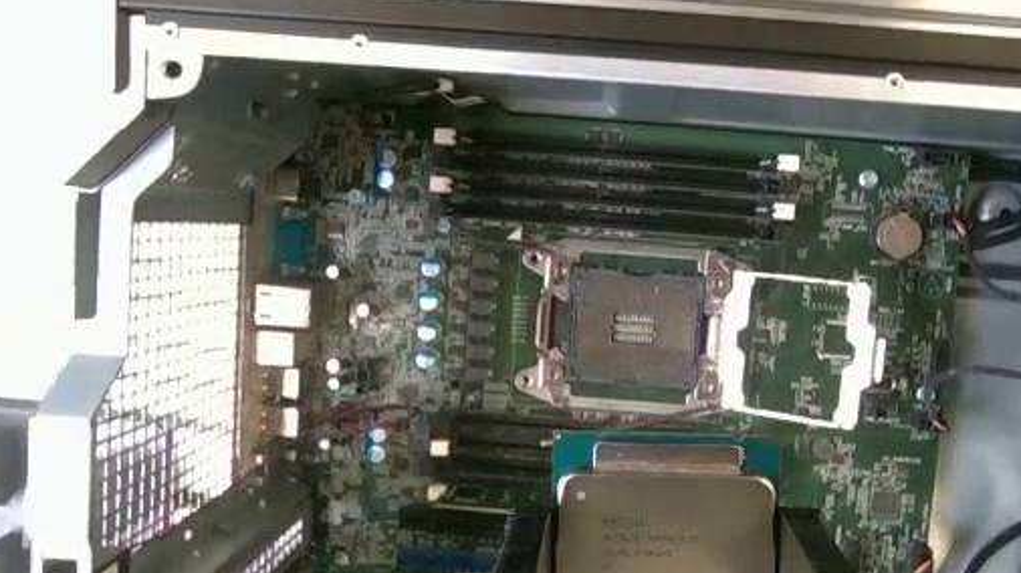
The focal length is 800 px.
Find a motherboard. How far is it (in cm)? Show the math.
Pixel: (531, 277)
Opposite edges: (318, 337), (920, 395)
Size in pixels = sqrt((920 - 318)^2 + (395 - 337)^2) = 605 px
Actual size ≈ 27.6 cm
Distance from the camera = focal length * actual size / size in pixels = 800 * 27.6 / 605 = 36.5 cm
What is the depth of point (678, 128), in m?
0.35
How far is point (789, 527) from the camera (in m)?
0.15
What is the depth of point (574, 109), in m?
0.34
